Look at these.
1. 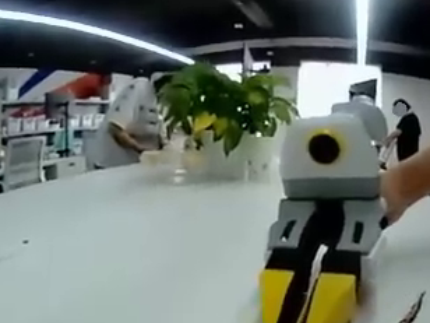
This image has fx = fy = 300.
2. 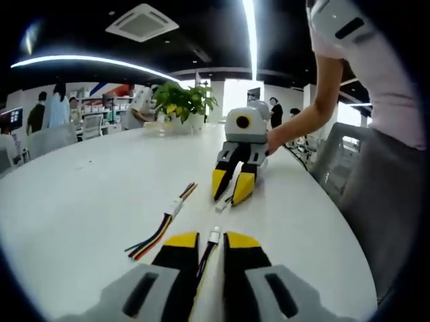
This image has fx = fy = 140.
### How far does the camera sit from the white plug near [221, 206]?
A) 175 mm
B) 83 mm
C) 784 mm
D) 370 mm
A

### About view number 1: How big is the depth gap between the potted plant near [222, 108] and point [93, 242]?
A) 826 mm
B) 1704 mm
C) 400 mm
C

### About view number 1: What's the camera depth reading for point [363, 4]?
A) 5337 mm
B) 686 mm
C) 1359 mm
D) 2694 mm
D

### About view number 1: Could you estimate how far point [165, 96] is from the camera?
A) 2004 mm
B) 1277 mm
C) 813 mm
C

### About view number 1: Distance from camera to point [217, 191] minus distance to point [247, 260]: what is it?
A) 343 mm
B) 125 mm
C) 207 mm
A

